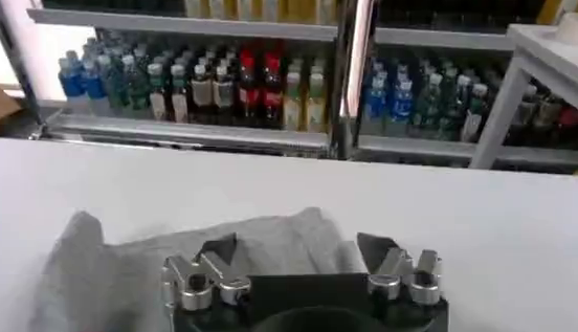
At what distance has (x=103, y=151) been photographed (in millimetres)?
289

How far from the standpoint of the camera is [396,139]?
41.87 inches

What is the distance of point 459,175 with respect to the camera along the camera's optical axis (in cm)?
29.2

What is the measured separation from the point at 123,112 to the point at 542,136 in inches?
52.67

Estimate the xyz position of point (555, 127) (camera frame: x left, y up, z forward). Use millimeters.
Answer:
(-804, 117, 1032)

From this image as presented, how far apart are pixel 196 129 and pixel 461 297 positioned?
98.8 cm

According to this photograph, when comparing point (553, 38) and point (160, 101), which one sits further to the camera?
point (160, 101)

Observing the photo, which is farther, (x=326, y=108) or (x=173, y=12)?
(x=326, y=108)

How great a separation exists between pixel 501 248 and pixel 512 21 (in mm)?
921

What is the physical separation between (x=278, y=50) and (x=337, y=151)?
0.357 m

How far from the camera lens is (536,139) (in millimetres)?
1058

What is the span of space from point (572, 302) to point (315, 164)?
0.189 meters

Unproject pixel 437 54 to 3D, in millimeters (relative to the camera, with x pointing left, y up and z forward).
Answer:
(-479, 358, 1117)

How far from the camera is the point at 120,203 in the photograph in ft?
0.795

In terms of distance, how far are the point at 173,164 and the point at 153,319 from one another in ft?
0.439

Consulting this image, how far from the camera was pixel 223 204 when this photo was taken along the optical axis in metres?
0.248

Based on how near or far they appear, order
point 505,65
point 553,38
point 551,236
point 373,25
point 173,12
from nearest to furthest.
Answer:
point 551,236, point 553,38, point 373,25, point 173,12, point 505,65

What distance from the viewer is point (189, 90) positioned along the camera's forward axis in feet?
3.648

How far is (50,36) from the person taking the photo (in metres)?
1.095

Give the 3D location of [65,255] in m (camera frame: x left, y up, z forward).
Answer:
(0.125, -0.050, 0.191)

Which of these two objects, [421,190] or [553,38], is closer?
[421,190]

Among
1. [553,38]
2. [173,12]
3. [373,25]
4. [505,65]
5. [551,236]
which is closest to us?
[551,236]

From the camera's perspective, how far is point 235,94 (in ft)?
3.639
